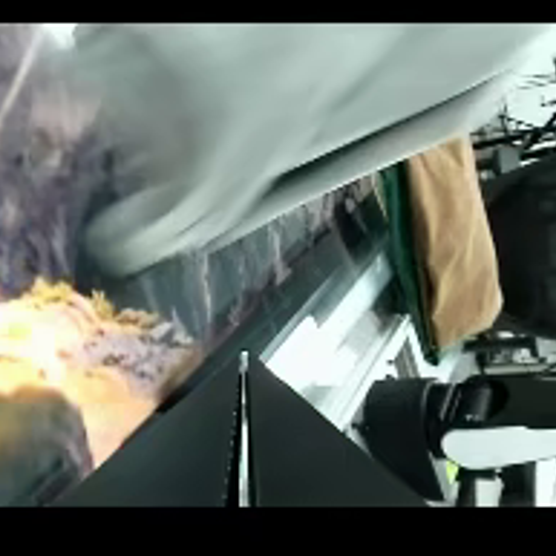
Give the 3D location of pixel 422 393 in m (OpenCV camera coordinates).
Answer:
(0.156, 0.125, 0.762)

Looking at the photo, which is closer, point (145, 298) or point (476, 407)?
point (145, 298)

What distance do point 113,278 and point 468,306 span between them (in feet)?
2.011

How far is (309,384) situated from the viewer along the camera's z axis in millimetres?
733

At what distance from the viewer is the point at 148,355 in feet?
1.751

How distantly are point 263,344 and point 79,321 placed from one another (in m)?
0.242

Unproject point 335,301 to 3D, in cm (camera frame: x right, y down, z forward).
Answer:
(6.6, 2.7, 80.5)

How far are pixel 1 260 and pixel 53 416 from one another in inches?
4.25

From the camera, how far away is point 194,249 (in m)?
0.601

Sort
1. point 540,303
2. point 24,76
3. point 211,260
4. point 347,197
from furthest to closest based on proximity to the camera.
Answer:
point 540,303 → point 347,197 → point 211,260 → point 24,76

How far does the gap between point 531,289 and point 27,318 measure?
4.952ft

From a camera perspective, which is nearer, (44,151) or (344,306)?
(44,151)

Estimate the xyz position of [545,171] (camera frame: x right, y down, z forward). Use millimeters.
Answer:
(633, -253, 1673)

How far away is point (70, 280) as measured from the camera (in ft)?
1.549

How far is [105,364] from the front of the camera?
1.601 feet

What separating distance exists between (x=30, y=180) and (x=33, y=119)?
1.64 inches

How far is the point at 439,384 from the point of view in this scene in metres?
0.784

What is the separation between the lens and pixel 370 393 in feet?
2.619

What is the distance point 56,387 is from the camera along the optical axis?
0.452 m

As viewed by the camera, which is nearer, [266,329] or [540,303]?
[266,329]

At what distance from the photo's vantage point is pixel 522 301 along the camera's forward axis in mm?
1748

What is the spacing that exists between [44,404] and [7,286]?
0.081m

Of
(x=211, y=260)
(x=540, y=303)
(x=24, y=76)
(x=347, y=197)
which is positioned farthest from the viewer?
(x=540, y=303)
